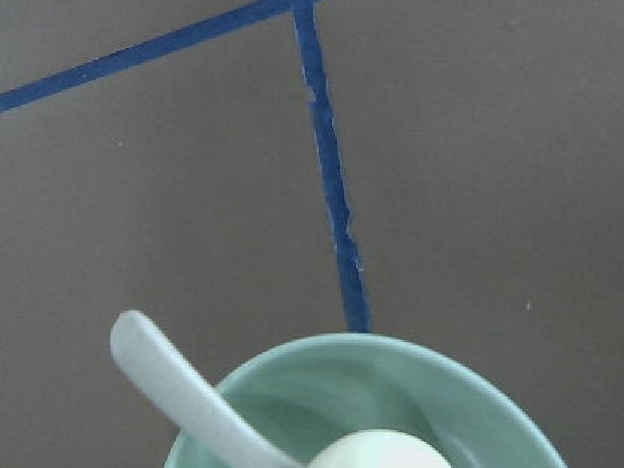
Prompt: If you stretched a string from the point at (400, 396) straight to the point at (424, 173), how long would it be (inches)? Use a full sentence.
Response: Going straight from the point at (400, 396) to the point at (424, 173) covers 3.3 in.

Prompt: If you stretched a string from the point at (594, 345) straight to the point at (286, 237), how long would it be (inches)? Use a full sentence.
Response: Going straight from the point at (594, 345) to the point at (286, 237) covers 4.8 in.

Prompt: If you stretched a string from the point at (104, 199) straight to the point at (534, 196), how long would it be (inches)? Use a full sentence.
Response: Going straight from the point at (104, 199) to the point at (534, 196) covers 7.5 in.

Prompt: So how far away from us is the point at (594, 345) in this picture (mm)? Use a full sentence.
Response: The point at (594, 345) appears at a camera distance of 239 mm.

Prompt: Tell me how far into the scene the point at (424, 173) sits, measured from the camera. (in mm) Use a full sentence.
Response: The point at (424, 173) lies at roughly 266 mm from the camera.

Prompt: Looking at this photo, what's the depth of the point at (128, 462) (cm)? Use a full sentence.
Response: The distance between the lens and the point at (128, 462) is 30.4 cm.

